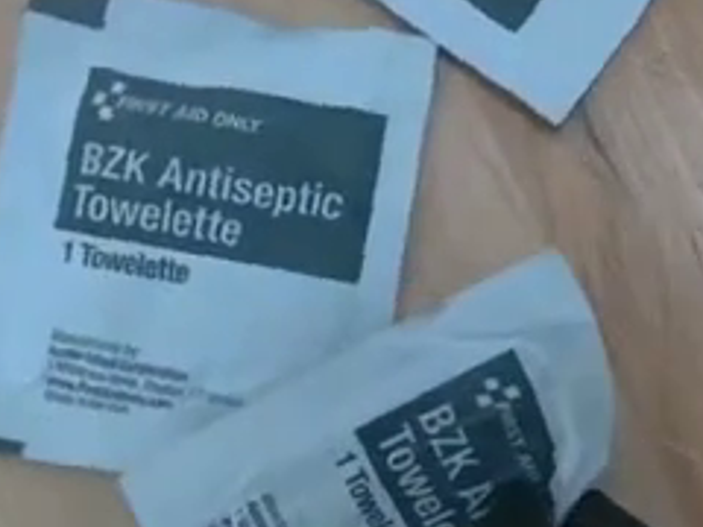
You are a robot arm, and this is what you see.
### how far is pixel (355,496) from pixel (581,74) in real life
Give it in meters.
Taking depth into account, pixel (581,74) and pixel (355,496) are 0.044 m apart.

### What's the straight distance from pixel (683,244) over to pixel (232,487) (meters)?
distance from pixel (683,244) to pixel (232,487) is roughly 0.047 m

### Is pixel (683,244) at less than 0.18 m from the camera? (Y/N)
Y

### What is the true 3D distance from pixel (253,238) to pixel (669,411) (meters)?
The estimated distance from pixel (669,411) to pixel (253,238) is 0.042 m.

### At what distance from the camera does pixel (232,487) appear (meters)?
The image puts pixel (232,487) at a depth of 0.089 m.

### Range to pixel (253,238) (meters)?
Pixel (253,238) appears at a camera distance of 0.091 m.

